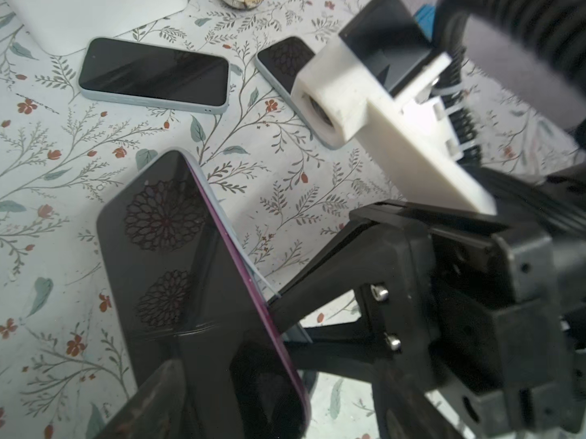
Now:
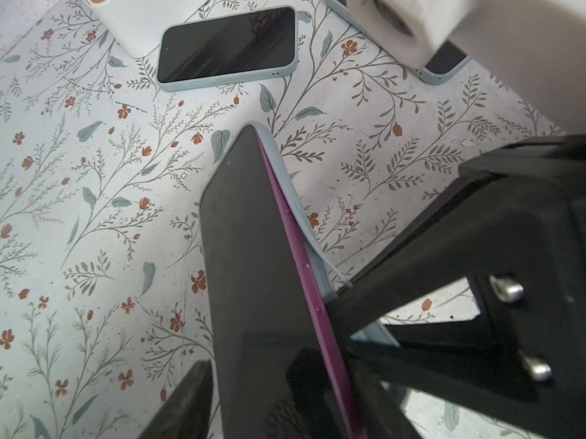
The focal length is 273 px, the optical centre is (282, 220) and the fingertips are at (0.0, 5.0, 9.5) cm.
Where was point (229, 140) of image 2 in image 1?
[151, 161]
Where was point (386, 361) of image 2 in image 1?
[303, 352]
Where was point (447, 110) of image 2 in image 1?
[339, 170]
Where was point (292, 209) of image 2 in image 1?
[227, 230]
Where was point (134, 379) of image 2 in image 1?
[6, 419]
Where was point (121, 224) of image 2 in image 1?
[8, 232]
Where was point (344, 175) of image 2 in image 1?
[262, 208]
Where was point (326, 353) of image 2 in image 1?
[275, 340]
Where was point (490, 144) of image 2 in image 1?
[365, 199]
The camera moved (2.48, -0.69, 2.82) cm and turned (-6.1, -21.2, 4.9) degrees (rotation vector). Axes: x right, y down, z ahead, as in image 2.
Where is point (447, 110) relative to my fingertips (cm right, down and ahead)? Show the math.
Match in image 1: (339, 170)
Lens distortion: small, but non-square pixels can throw off triangulation
Estimated depth ~ 21.9 cm
Right of the camera ~ 13.4 cm
Down from the camera ~ -8.3 cm
From the fingertips = (right, down, depth) - fingertips = (13.4, -8.3, 21.9) - (0.0, 5.0, 9.5) = (13.4, -13.3, 12.4) cm
Would the fingertips close on that exact spot? no
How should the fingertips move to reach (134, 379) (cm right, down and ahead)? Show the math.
Match in image 1: (6, 419)
Lens distortion: small
Without the rotation = (6, 419) rotated by (6.1, 21.2, -4.9) degrees = (180, 354)
Disparity in x = 180 - 134 = 46 px
Pixels from centre = 180 - 282 = -102 px
Depth = (focal length * move right - pixels from centre * move ahead) / disparity = (273 * 2.48 - (-102) * 2.82) / 46 = (677.04 - (-287.64)) / 46 = 964.68 / 46 = 21.0 cm
Right of the camera ~ -11.3 cm
Down from the camera ~ 11.5 cm
From the fingertips = (right, down, depth) - fingertips = (-11.3, 11.5, 21.0) - (0.0, 5.0, 9.5) = (-11.3, 6.5, 11.5) cm
Would the fingertips close on that exact spot? no
